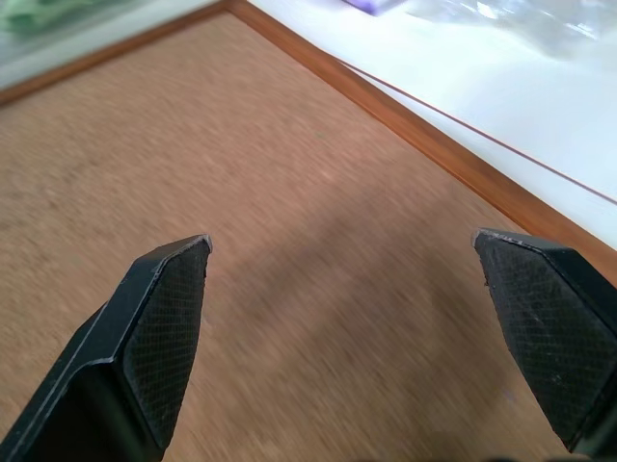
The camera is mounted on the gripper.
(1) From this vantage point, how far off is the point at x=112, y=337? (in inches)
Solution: 2.4 in or so.
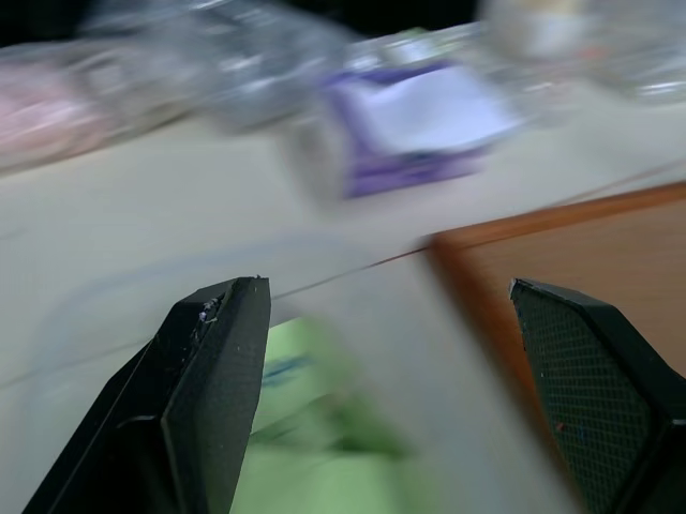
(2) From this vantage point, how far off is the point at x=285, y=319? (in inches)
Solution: 9.7 in or so.
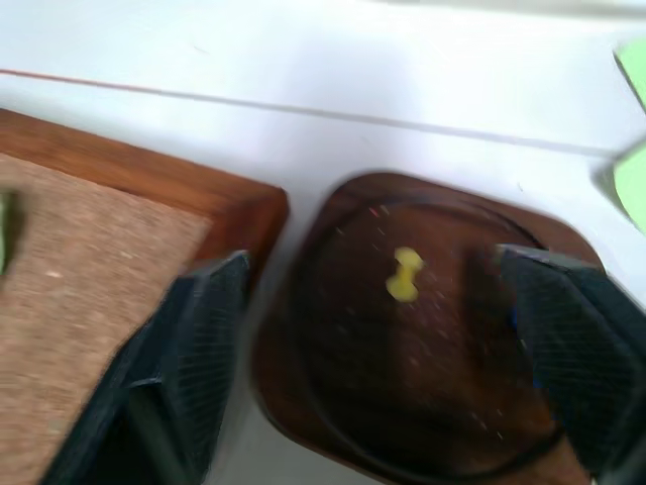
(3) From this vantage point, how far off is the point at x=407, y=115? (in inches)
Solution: 6.6 in or so.
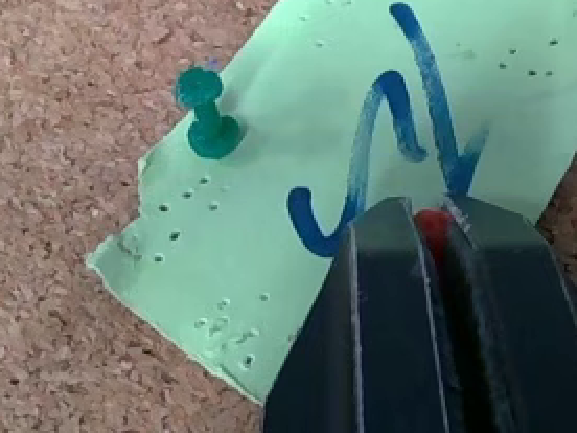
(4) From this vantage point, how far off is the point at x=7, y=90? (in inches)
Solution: 5.1 in or so.
